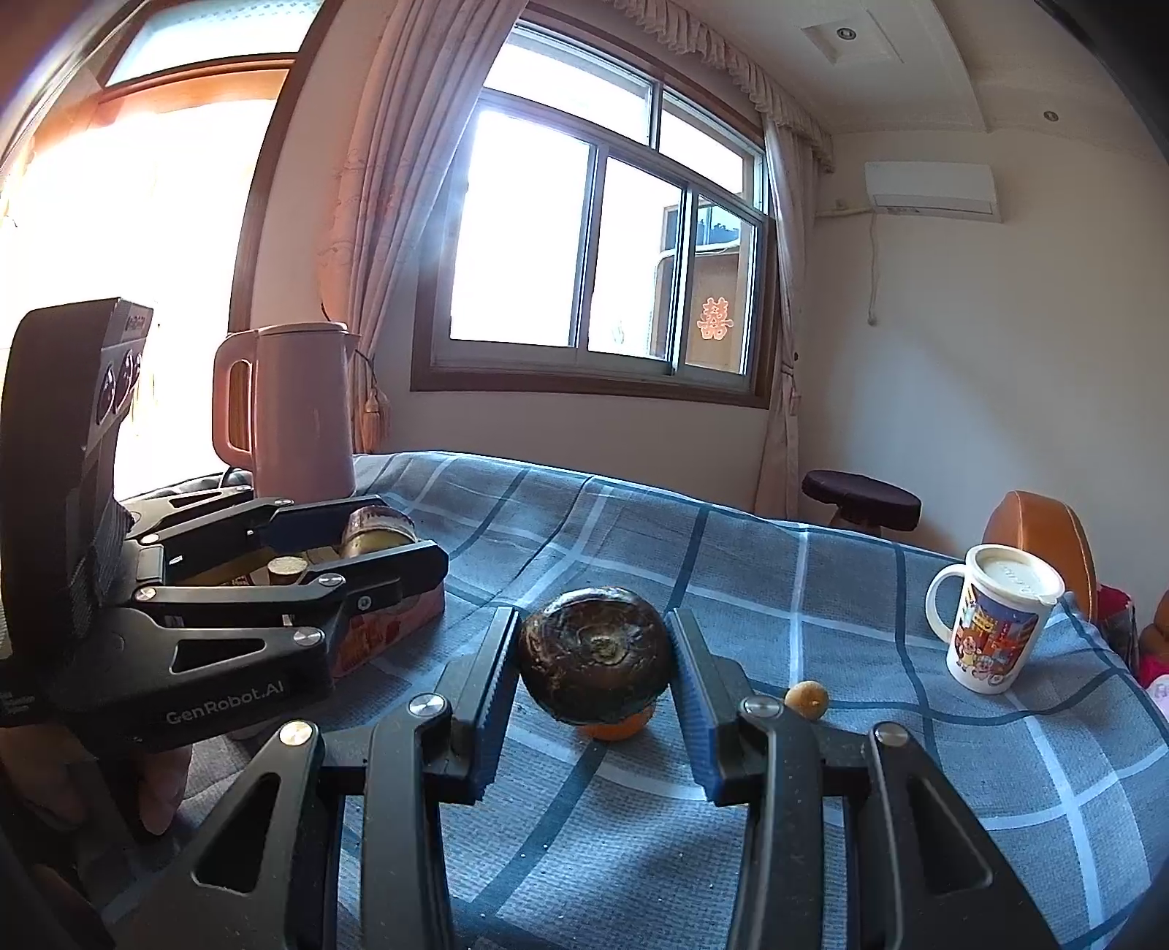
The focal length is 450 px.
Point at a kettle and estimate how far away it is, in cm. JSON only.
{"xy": [298, 453], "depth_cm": 43.5}
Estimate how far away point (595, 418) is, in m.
1.61
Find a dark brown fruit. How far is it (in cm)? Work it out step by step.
Pixel: (594, 651)
Edges: (520, 669), (671, 644)
Size in pixels = √((671 − 520)² + (669 − 644)²) = 153 px
Actual size ≈ 3.6 cm
Depth = focal length × actual size ÷ size in pixels = 450 × 3.6 ÷ 153 = 10.6 cm
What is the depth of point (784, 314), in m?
2.04
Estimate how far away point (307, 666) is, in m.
0.09
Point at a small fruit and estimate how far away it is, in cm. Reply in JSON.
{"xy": [805, 697], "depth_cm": 22.5}
